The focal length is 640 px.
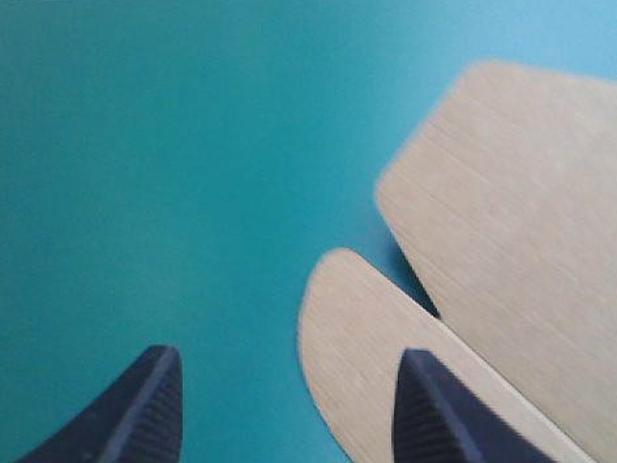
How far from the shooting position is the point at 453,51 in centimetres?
53.2

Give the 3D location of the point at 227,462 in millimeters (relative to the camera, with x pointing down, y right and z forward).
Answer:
(132, -46, 370)

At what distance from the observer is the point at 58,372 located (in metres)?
0.419

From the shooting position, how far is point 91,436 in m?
0.085

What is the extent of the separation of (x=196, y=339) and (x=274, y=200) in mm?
119

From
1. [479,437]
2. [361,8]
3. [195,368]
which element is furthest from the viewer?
[361,8]

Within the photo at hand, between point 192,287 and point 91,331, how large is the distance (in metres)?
0.073

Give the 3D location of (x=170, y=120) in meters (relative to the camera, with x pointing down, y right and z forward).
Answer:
(-0.094, -0.117, 0.540)

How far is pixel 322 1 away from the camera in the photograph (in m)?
0.597

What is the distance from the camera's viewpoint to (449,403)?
9.8cm

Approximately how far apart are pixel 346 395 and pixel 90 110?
1.155 ft

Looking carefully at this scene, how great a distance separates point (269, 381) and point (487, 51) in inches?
12.53

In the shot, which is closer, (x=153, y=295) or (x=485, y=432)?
(x=485, y=432)

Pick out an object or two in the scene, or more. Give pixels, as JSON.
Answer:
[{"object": "broad lid panel", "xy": [543, 230]}]

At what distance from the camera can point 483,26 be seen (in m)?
0.542

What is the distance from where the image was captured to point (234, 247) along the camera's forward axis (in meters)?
0.455

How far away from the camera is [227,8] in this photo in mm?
616

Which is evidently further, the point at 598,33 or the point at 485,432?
the point at 598,33
